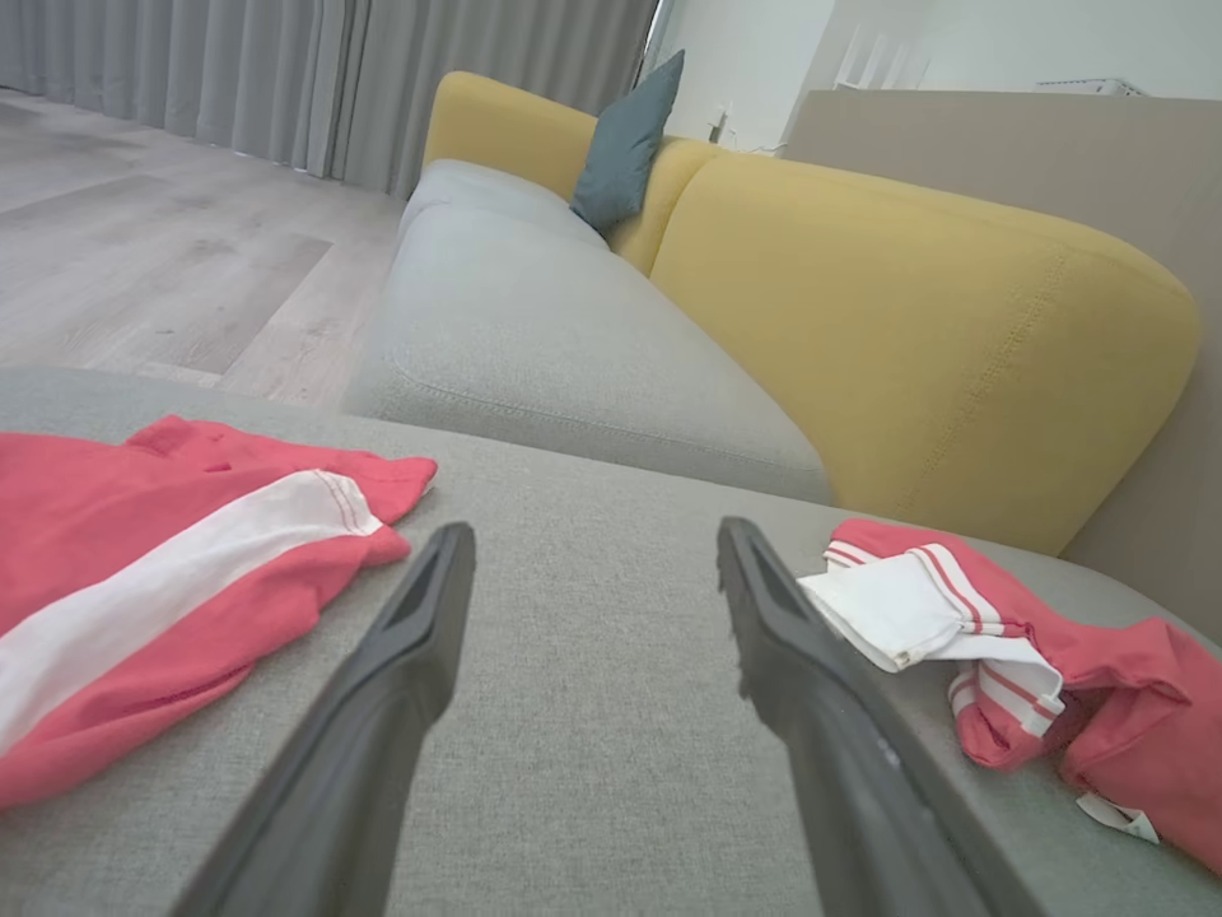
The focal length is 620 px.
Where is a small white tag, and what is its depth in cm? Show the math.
Position in the image: (1127, 819)
Edge pixels: (1077, 801), (1153, 829)
Size in the image = sqrt((1153 - 1077)^2 + (829 - 801)^2) = 81 px
Physical size: about 3.7 cm
Depth = focal length * physical size / size in the image = 620 * 3.7 / 81 = 28.3 cm
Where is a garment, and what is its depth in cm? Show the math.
Position in the image: (1127, 696)
Edge pixels: (1077, 787), (1156, 619)
Size in the image = sqrt((1156 - 1077)^2 + (787 - 619)^2) = 186 px
Physical size: about 8.9 cm
Depth = focal length * physical size / size in the image = 620 * 8.9 / 186 = 29.7 cm
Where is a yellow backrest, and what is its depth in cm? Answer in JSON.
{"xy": [962, 335], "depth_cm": 67.0}
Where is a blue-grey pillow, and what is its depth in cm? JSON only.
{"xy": [628, 131], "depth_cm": 177.0}
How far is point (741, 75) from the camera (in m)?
2.05
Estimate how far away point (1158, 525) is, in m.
0.72
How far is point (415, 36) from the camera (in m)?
3.02
